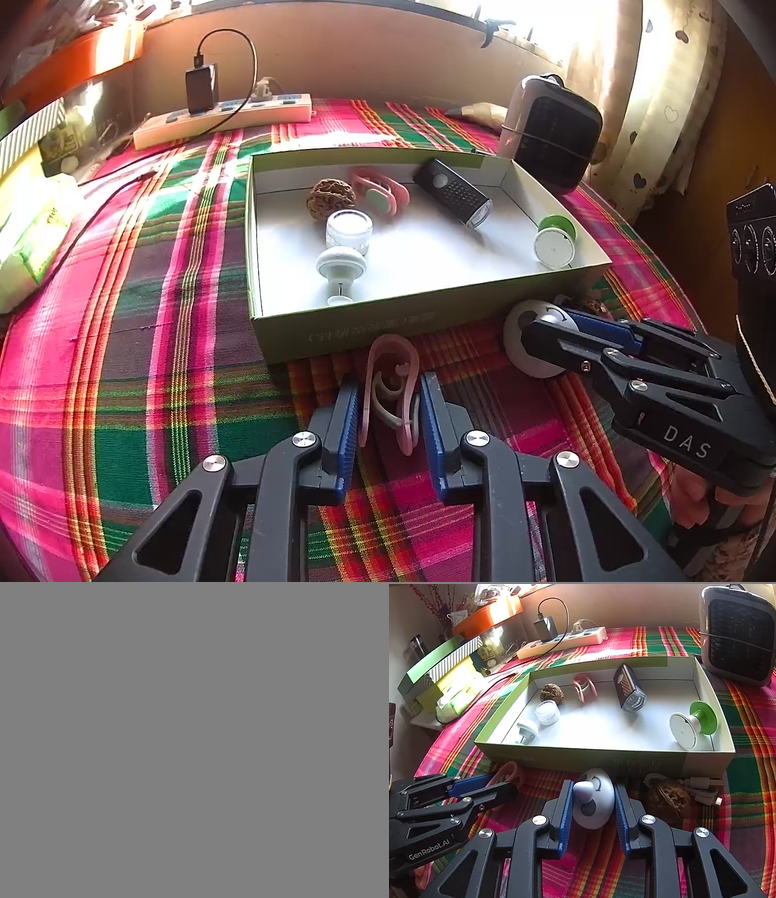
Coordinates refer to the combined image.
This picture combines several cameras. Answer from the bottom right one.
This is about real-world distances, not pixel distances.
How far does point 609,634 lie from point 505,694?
30.4 cm

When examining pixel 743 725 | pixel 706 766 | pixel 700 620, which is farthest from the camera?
pixel 700 620

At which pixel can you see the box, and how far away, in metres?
(592, 759), 0.130 metres

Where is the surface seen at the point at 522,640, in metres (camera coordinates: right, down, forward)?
(-0.234, -0.385, 0.587)

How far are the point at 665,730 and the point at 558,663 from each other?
27.2 centimetres

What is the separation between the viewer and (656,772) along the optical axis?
0.396 feet

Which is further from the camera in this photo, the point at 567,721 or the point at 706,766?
the point at 567,721

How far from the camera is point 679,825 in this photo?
0.103m

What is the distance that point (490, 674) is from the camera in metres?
0.485

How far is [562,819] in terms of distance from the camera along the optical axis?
8.1 centimetres

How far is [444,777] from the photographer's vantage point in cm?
14.5

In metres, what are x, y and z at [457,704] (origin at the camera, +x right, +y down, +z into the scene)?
(-0.275, -0.078, 0.321)

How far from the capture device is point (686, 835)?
65 millimetres

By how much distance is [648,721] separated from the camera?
0.172m

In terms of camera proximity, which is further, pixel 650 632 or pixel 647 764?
pixel 650 632

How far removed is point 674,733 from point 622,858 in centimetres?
10.9

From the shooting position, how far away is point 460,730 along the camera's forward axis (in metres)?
0.292

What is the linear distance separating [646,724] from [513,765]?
136 millimetres

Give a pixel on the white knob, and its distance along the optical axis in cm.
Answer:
(594, 802), 10.5 cm
